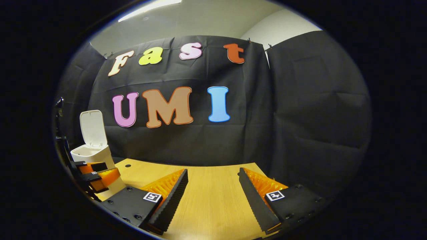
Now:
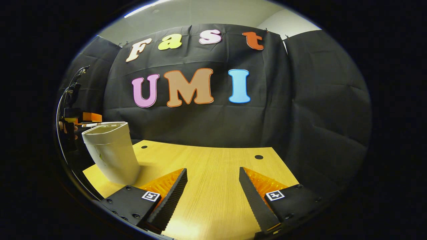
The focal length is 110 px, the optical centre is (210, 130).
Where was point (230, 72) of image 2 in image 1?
[209, 89]
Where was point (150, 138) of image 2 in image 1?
[133, 158]
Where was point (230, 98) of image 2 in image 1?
[209, 118]
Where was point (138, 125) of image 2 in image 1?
[120, 145]
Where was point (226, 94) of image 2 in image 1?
[205, 114]
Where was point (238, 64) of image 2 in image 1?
[218, 81]
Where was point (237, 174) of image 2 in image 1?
[221, 194]
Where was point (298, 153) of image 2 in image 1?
[283, 165]
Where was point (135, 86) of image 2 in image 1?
[116, 104]
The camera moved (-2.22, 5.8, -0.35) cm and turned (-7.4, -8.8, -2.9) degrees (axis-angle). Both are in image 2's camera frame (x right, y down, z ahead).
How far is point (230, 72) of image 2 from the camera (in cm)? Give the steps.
In image 1: (209, 89)
Lens distortion: too large to triangulate
Depth by eye ~ 66.4 cm
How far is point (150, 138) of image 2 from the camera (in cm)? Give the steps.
In image 1: (133, 158)
Lens distortion: too large to triangulate
Depth by eye ~ 86.2 cm
